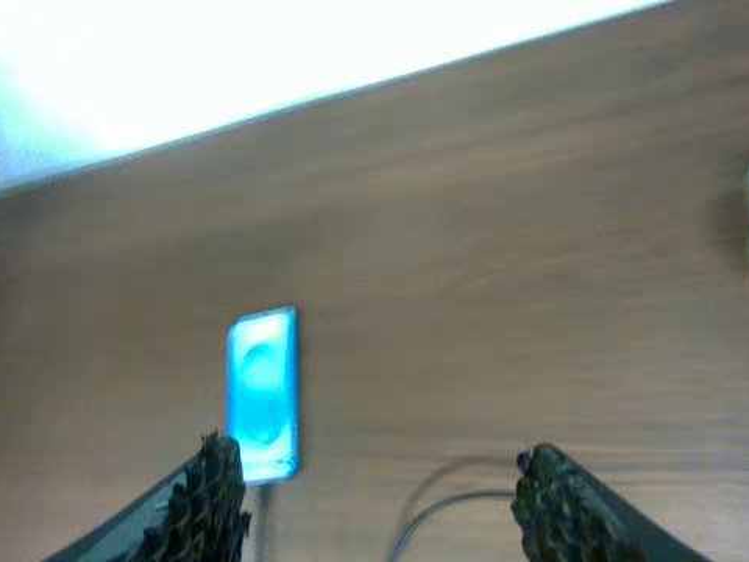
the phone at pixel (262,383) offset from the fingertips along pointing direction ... 34 centimeters
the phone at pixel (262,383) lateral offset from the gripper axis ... 13 centimeters left
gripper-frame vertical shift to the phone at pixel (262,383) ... 23 centimeters down
